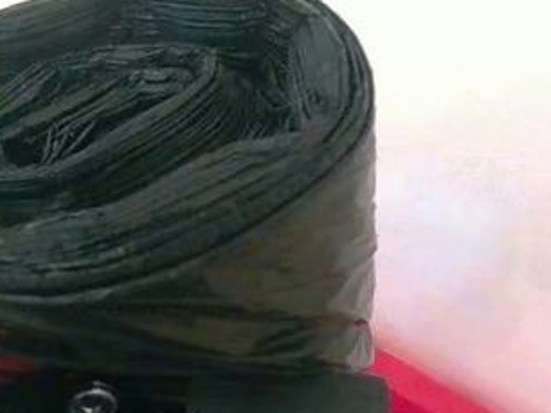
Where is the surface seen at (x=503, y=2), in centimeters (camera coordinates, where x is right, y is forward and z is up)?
(5.7, 19.9, 5.1)

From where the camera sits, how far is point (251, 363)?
0.080m

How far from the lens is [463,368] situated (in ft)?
0.917

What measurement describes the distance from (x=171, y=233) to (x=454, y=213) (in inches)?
7.48

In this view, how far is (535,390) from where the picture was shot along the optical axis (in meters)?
0.260

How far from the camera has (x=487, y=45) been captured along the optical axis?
8.21 inches

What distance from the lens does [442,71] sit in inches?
8.77

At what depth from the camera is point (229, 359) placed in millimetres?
79

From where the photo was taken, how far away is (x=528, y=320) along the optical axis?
0.813ft

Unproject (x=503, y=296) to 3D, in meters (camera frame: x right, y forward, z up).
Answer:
(0.076, 0.251, -0.031)

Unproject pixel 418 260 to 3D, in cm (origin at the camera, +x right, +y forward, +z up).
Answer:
(5.2, 27.2, -2.1)

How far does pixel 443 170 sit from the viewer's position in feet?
0.792

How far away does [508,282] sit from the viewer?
0.806 feet

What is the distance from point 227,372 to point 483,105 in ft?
0.525
